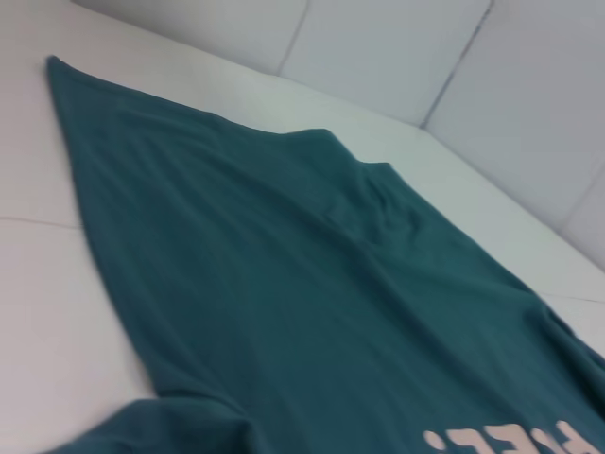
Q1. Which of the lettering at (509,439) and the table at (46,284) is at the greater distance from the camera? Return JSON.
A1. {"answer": "lettering"}

